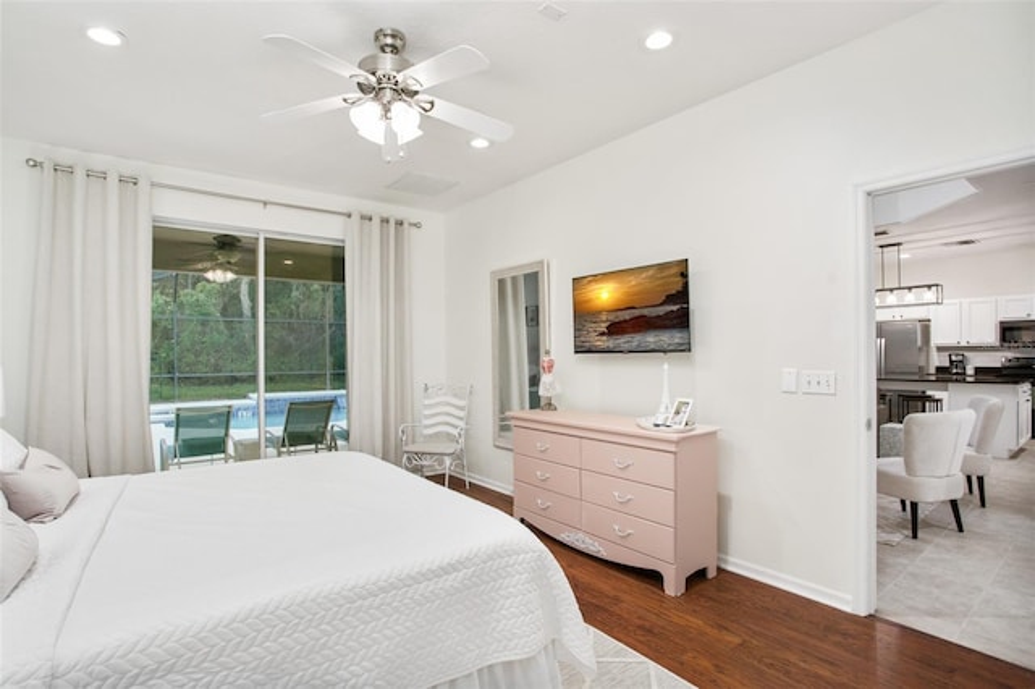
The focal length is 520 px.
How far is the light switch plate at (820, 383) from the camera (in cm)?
262.5
